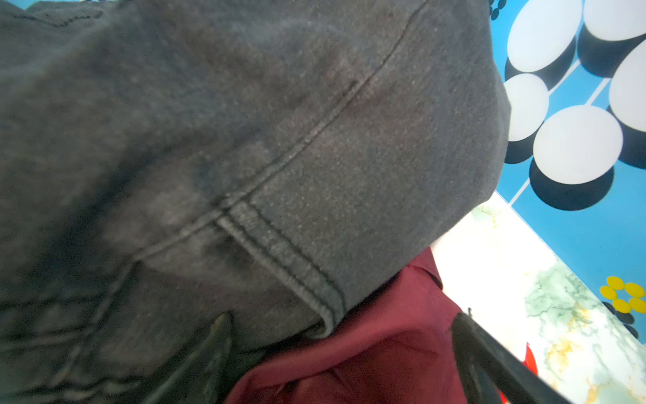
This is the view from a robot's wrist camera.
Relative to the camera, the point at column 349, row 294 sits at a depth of 9 cm.
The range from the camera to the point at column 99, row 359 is 7 cm.
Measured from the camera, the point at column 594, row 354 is 16 cm away.
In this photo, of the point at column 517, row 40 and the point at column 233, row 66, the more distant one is the point at column 517, row 40.
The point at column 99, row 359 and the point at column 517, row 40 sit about 44 cm from each other.
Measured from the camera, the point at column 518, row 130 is 30 cm away.
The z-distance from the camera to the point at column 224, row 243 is 7 cm.
